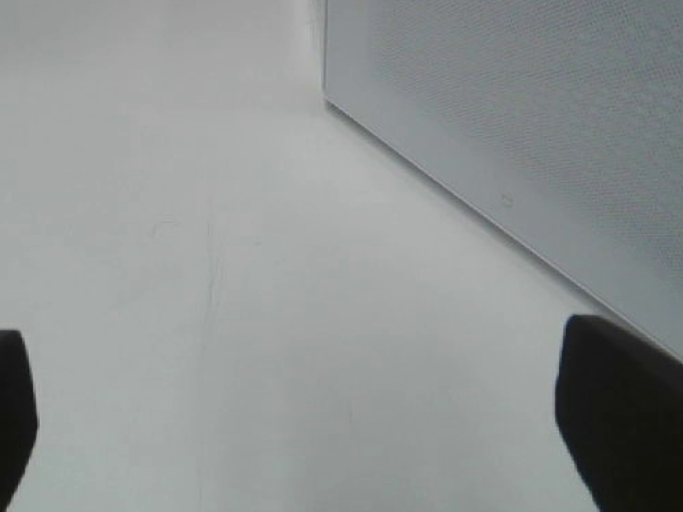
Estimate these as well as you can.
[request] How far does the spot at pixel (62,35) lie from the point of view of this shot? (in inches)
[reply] approx. 23.8 inches
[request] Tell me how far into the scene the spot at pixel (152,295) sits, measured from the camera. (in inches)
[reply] approx. 17.1 inches
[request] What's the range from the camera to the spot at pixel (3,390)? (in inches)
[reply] approx. 4.2 inches
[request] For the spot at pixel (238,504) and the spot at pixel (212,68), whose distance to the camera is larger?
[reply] the spot at pixel (212,68)
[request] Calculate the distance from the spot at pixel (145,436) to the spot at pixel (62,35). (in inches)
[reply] approx. 16.0 inches
